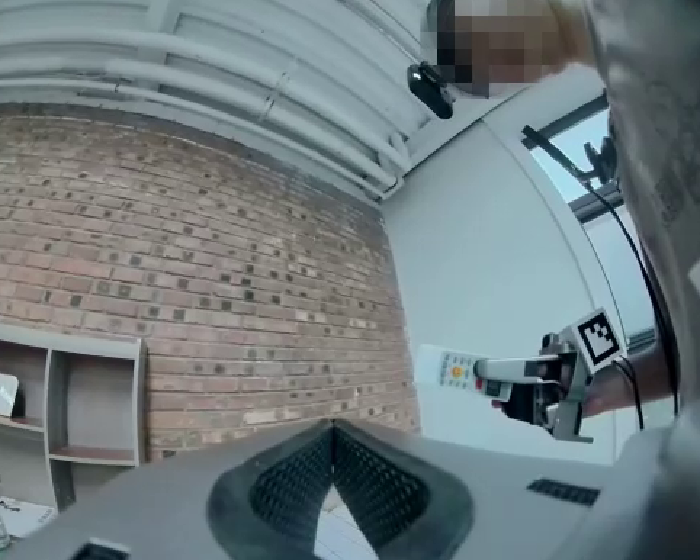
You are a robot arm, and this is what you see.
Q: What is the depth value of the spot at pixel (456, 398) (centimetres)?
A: 111.7cm
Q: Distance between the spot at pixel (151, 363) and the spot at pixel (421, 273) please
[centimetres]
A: 155.3cm
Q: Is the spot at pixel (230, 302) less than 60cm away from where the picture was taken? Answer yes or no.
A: No
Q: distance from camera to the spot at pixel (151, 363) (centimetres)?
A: 50.0cm
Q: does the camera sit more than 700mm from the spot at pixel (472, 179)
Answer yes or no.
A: Yes
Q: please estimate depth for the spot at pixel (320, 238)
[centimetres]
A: 126.8cm
